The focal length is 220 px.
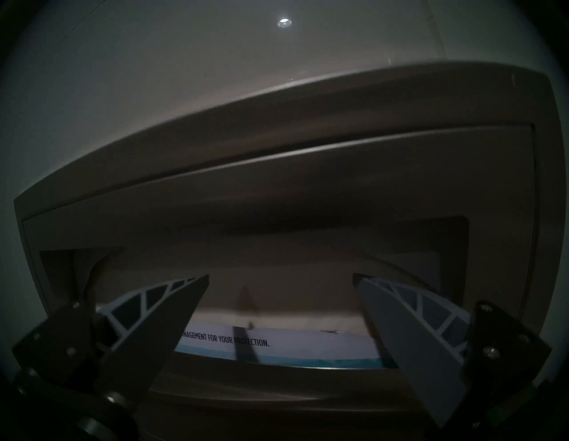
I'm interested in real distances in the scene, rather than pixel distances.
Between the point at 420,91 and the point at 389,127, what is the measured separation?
2.1cm

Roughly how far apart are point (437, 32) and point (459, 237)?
0.333 feet

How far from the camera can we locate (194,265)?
142 mm

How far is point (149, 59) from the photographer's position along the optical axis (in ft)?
0.38

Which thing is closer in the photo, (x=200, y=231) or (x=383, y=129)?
(x=383, y=129)

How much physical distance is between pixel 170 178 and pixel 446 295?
0.16 metres

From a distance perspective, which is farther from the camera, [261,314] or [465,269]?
[261,314]

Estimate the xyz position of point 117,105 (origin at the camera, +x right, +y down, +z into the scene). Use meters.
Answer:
(-0.110, -0.076, 0.126)

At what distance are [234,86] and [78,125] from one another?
138 millimetres

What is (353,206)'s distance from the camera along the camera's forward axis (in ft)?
0.33

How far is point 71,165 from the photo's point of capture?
0.14 metres

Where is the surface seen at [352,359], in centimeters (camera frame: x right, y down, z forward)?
(4.1, 8.2, 11.7)

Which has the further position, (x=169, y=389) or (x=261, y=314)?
(x=169, y=389)

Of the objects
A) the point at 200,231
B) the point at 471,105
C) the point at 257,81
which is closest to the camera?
the point at 471,105

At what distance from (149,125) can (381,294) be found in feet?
0.51

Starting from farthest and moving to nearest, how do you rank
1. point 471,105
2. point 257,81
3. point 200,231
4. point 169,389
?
point 169,389, point 200,231, point 257,81, point 471,105

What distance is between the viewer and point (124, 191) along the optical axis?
130mm

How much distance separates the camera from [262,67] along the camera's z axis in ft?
0.34

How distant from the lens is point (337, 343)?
121mm

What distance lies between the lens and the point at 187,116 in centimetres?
11.1

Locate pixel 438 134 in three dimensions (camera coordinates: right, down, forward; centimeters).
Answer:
(6.9, -3.7, 8.5)

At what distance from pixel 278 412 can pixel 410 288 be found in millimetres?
143

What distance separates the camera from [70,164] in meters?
0.14
